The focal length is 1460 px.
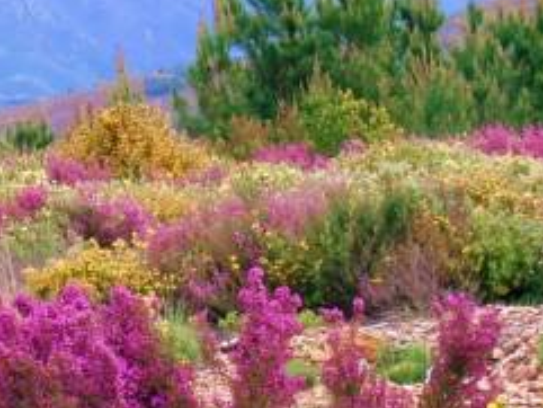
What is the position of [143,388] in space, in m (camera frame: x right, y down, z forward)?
(-0.45, 0.66, 5.18)

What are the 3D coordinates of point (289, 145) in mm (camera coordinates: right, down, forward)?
(229, -838, 21337)

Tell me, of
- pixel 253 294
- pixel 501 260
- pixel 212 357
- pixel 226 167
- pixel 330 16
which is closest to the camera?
pixel 253 294

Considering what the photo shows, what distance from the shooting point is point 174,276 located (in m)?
8.79

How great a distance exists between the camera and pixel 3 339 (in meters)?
5.14

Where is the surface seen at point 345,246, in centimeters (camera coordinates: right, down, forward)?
(43, 26, 897)

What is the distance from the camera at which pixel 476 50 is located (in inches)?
1208

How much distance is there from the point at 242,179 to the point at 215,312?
3.30 m

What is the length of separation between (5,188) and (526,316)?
6.49m

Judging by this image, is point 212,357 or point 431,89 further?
point 431,89

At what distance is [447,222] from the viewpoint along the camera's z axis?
9.02 m

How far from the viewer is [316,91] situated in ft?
80.7

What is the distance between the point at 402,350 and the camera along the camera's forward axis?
703 centimetres

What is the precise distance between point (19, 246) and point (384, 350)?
3.54 m

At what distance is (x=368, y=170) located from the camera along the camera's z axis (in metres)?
12.7

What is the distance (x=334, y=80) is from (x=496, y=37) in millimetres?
6741

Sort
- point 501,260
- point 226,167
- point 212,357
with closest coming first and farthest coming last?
point 212,357 < point 501,260 < point 226,167

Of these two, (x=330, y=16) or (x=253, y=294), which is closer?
(x=253, y=294)

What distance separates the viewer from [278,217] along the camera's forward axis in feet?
30.3

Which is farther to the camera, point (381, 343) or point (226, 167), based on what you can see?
point (226, 167)

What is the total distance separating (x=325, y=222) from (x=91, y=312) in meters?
3.88

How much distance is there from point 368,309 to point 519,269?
0.91 metres

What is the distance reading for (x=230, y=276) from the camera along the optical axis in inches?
345
